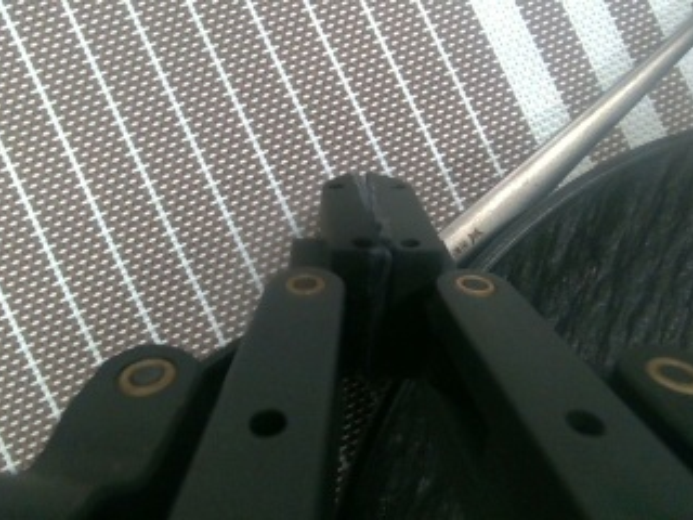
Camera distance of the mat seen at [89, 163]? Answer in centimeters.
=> 10.3 centimeters
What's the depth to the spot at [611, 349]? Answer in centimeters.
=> 10.2 centimeters
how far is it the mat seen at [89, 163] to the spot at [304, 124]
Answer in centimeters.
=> 4.9 centimeters
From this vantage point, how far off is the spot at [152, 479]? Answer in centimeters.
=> 5.0 centimeters
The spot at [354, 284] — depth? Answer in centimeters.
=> 8.3 centimeters
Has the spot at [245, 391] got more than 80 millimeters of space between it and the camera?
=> No
